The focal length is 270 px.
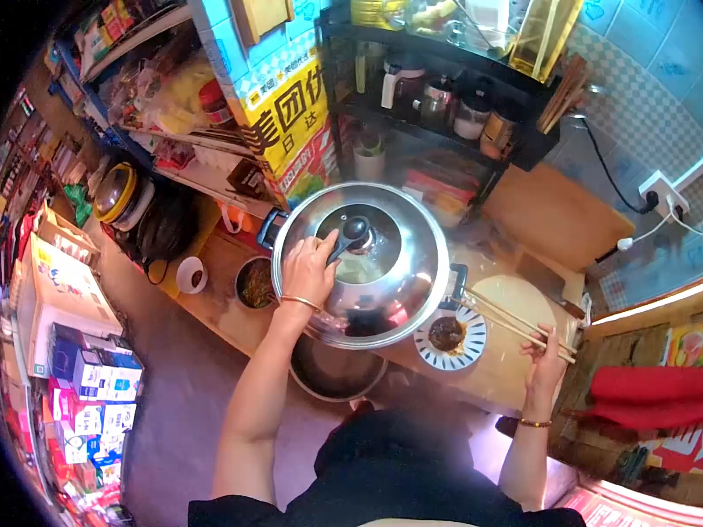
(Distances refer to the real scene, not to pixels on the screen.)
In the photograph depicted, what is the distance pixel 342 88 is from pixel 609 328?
48.00 inches

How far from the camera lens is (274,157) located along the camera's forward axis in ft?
1.53

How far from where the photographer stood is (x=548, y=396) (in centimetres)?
29.5

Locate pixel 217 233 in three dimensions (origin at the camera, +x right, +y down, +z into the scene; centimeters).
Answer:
(-62.7, -14.1, 114.4)

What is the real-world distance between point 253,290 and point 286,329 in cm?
68.0

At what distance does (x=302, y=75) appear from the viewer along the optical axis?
0.41m

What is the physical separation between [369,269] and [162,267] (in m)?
1.11

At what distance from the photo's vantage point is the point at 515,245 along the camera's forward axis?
2.462ft

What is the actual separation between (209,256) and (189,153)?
1.514ft

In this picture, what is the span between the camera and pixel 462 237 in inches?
29.76

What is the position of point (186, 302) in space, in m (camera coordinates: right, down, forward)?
(-0.751, 0.162, 1.047)

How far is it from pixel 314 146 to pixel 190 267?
0.80 metres

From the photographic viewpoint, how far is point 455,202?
0.67 meters

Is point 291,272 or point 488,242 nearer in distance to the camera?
point 291,272

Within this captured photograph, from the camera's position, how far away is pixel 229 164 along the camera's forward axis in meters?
0.87

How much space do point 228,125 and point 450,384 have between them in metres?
0.85

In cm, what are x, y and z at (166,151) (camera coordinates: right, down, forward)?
(-71.9, -42.4, 79.0)

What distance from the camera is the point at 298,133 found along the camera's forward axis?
50.1 cm

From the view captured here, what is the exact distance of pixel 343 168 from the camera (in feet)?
2.50
